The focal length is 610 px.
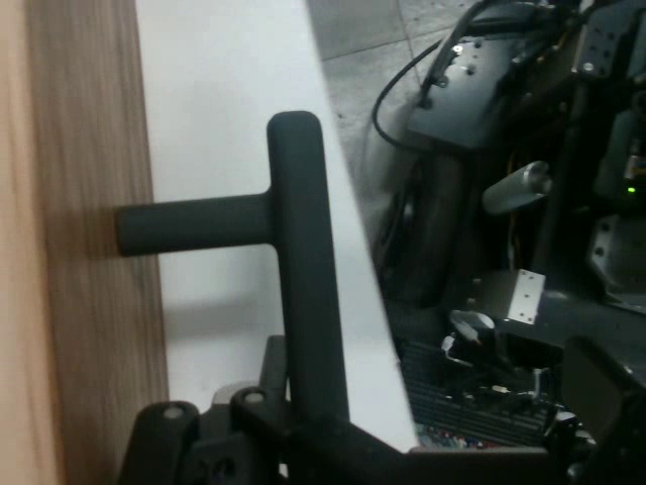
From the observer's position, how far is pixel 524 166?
1.946 feet

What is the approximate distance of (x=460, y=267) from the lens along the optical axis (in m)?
0.619

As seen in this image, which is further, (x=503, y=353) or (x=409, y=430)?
(x=503, y=353)

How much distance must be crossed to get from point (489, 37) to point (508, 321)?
1.047 feet

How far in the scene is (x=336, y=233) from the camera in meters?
0.228

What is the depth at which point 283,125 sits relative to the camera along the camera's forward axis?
13.9 centimetres

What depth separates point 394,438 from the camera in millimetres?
228

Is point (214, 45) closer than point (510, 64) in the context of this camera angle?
Yes

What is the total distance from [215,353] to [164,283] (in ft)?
0.105

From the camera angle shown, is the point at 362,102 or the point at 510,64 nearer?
the point at 510,64

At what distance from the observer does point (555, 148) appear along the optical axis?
526mm

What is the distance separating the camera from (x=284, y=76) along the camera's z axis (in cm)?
23.2

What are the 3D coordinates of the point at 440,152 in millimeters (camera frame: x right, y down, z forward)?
(122, -94, 640)

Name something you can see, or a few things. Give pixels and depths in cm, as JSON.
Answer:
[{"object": "black handle", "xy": [302, 264], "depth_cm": 13.7}]

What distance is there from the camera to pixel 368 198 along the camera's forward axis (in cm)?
75.6

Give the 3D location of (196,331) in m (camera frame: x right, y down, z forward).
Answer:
(-0.047, 0.033, 0.225)

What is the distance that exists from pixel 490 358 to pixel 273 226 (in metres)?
0.481

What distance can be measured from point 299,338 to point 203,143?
0.387 feet
